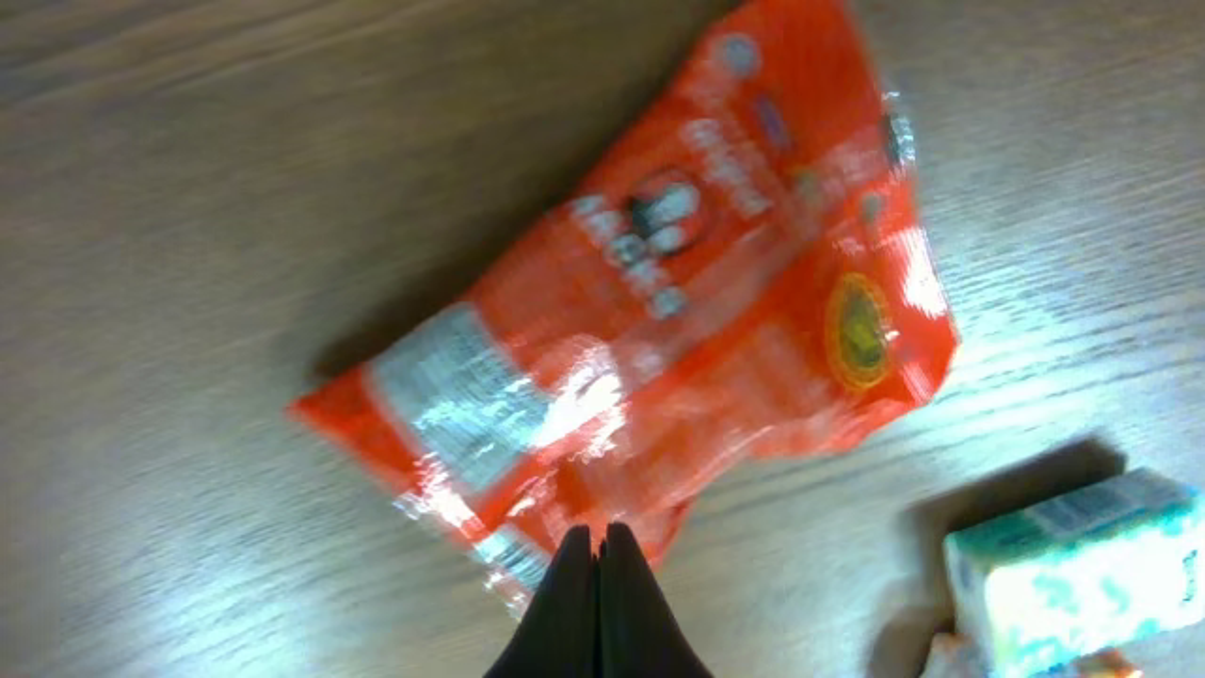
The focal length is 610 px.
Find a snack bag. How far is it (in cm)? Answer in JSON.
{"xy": [705, 326], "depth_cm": 14.5}
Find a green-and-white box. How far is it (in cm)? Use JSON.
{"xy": [1077, 571], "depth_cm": 19.8}
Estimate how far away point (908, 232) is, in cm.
14.8
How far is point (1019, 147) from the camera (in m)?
0.170
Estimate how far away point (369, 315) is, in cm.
16.2
